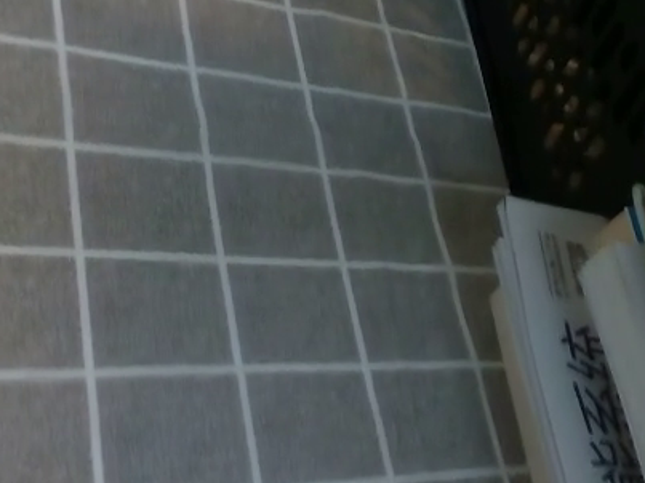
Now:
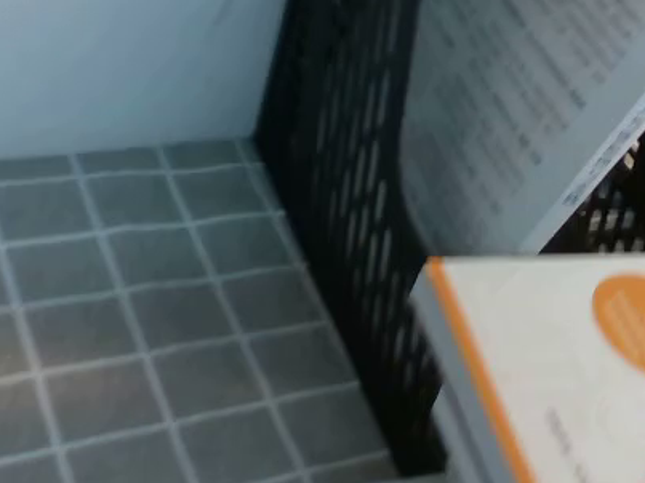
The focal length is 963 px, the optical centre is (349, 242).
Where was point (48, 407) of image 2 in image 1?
[179, 17]
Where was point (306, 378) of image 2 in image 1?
[440, 84]
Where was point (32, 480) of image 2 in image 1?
[155, 83]
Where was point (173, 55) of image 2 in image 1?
out of view
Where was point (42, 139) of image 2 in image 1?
out of view
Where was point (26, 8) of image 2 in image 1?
out of view
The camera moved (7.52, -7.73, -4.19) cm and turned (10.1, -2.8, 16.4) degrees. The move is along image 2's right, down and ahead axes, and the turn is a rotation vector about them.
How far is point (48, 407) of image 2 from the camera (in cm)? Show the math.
In image 1: (179, 17)
Lens distortion: small
With the camera's turn undone = (179, 17) rotated by (-10.1, 2.8, -16.4) degrees = (199, 238)
Shift in y = 238 - 407 = -169 px
Pixels from centre = 238 - 242 = -4 px
Depth = (focal length · move down - pixels from centre · move ahead) / shift = (963 · (-7.73) - (-4) · (-4.19)) / (-169) = (-7443.99 - 16.76) / (-169) = -7460.75 / (-169) = 44.1 cm
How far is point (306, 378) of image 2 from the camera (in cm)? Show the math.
In image 1: (440, 84)
Lens distortion: small
With the camera's turn undone = (440, 84) rotated by (-10.1, 2.8, -16.4) degrees = (462, 227)
Shift in x = 462 - 306 = 156 px
Pixels from centre = 462 - 349 = 113 px
Depth = (focal length · move right - pixels from centre · move ahead) / shift = (963 · 7.52 - 113 · (-4.19)) / 156 = (7241.76 - (-473.47)) / 156 = 7715.23 / 156 = 49.5 cm
